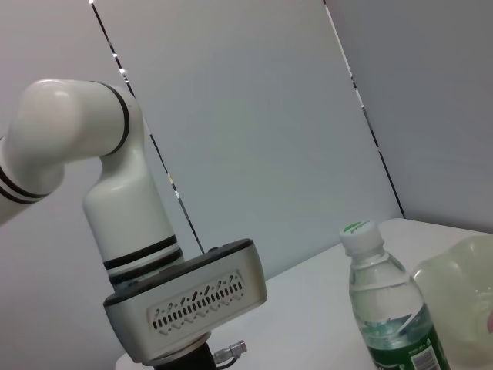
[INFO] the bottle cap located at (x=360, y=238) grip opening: 3.2 cm
